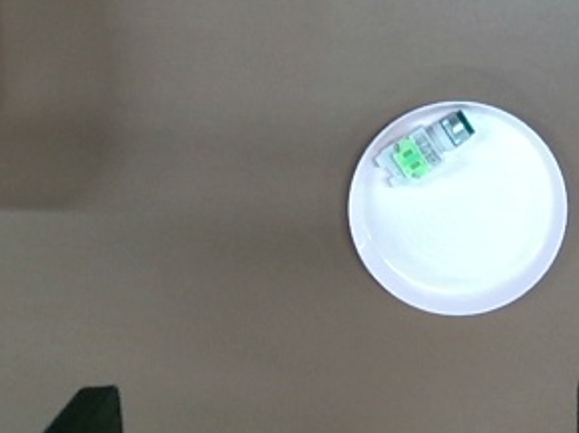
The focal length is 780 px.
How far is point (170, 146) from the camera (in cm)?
67.2
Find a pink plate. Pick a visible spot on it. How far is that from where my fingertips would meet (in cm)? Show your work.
Where the fingertips would meet: at (350, 398), depth ≈ 16.4 cm
Pink plate: at (488, 244), depth ≈ 66.6 cm
Forward = object depth − fingertip depth = 66.6 − 16.4 = 50.2 cm
Right of the fingertips ≈ 8.5 cm
Down from the fingertips ≈ 5.0 cm
Straight-line distance = √(forward² + right² + down²) = √(50.2² + 8.5² + 5.0²) = 51.2 cm
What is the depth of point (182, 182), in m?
0.676
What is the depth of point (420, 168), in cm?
63.9
